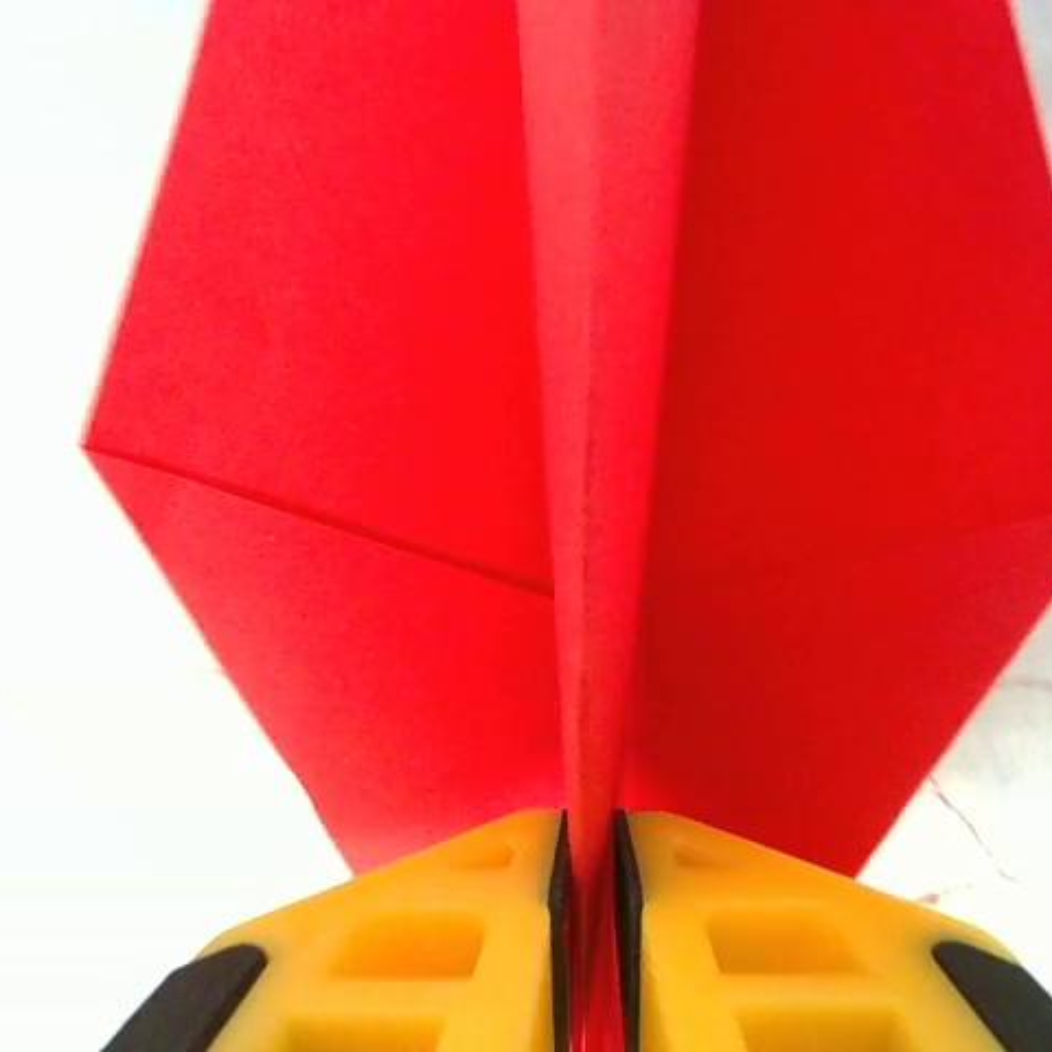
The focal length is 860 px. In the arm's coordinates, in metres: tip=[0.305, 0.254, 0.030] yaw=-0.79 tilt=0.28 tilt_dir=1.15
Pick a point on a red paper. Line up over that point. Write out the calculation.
Red paper: pixel (494, 575)
Where the gripper would land: (593, 853)
Offset right in the picture ≈ -0.013 m
Offset up in the picture ≈ 0.027 m
Picture right, in the arm's axes = (cos(yaw), sin(yaw)) = (cos(-0.79), sin(-0.79)) = (0.704, -0.710)
Picture up, in the arm's axes = (-sin(yaw), cos(yaw)) = (0.710, 0.704)
Move = offset right × picture right + offset up × picture up = -0.013 × (0.704, -0.710) + 0.027 × (0.710, 0.704) = (0.010, 0.028) m
Goal = tip + move = (0.305, 0.254) + (0.010, 0.028) = (0.315, 0.282) m
Length of the move = √(0.010² + 0.028²) = 0.030 m
Lined up before the move (within 0.02 m)? 0.030 ≥ 0.02, so no
